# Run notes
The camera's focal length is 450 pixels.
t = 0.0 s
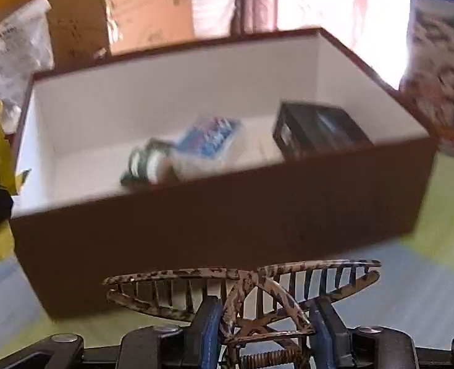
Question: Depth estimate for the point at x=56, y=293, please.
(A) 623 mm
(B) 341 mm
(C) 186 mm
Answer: B

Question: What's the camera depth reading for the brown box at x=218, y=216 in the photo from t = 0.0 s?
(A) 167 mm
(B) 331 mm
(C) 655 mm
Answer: B

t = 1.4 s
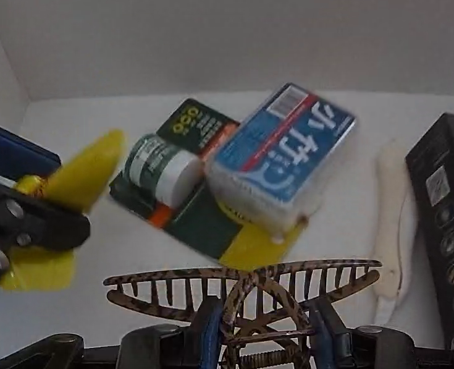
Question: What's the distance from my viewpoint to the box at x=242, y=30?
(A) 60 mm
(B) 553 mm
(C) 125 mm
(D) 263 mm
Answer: D

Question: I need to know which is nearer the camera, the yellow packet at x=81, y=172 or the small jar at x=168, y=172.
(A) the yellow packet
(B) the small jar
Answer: A

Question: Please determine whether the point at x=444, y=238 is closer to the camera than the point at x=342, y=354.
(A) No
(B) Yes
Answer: A

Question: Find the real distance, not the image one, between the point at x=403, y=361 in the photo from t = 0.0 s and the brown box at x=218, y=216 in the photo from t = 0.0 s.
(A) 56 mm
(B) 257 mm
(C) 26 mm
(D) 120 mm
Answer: B

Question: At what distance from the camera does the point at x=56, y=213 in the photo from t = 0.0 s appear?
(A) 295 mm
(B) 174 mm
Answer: A

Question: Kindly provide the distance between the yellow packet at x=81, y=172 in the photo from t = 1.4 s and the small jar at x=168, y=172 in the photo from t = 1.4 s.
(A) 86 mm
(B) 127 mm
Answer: A

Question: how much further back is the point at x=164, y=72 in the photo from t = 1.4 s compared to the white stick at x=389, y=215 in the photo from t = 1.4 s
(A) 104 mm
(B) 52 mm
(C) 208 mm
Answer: B

